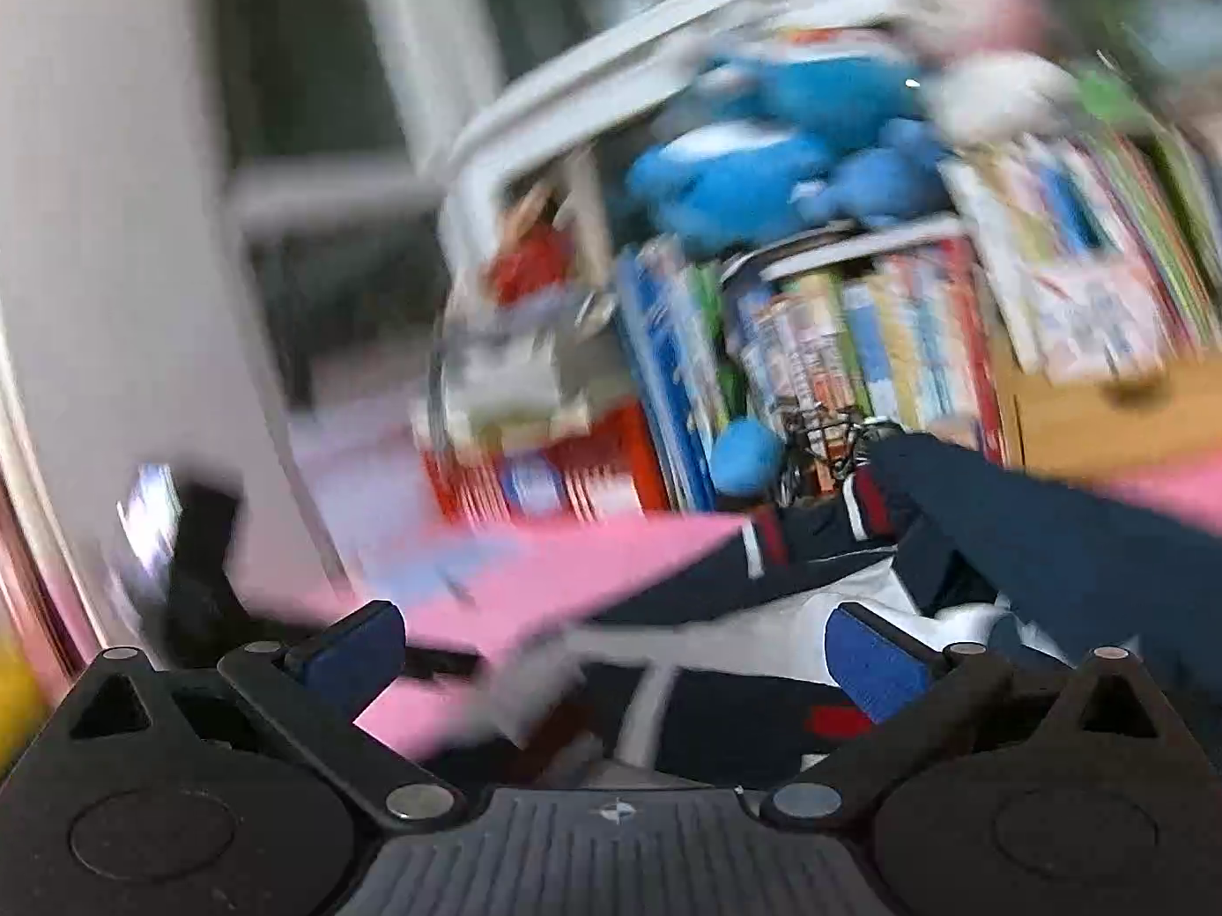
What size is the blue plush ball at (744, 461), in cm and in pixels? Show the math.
Actual span ≈ 7.7 cm
Endpoints: (728, 495), (763, 424)
Span in pixels = sqrt((763 - 728)^2 + (495 - 424)^2) = 79 px
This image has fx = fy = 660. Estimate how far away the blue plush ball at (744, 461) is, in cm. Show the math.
Distance from the camera = focal length * actual span / span in pixels = 660 * 7.7 / 79 = 64.3 cm
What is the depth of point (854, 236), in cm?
55.8
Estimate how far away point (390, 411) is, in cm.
87.6
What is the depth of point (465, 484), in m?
0.89
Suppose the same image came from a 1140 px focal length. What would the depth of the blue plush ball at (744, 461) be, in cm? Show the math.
Distance from the camera = focal length * actual span / span in pixels = 1140 * 7.7 / 79 = 111.1 cm
